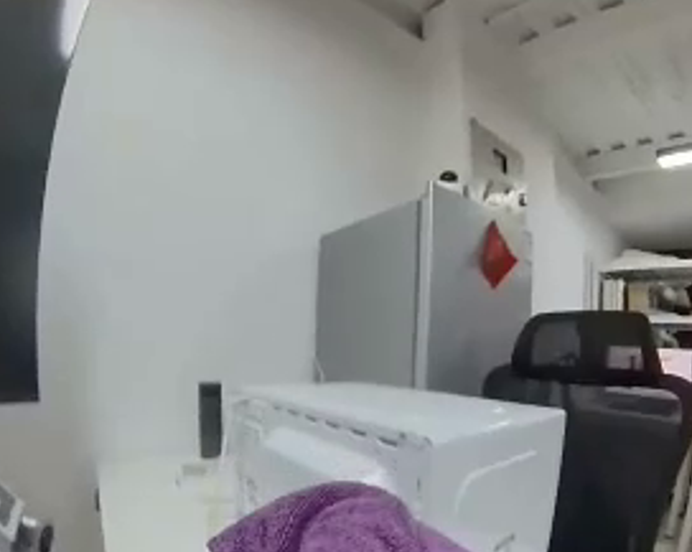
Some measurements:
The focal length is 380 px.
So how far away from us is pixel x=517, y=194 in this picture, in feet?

~6.2 feet

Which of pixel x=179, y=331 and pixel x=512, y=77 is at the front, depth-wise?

Pixel x=179, y=331

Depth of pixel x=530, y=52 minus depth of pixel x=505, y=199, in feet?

~1.1 feet

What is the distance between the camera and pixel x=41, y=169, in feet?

~1.7 feet

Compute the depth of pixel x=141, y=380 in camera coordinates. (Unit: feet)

~3.2 feet

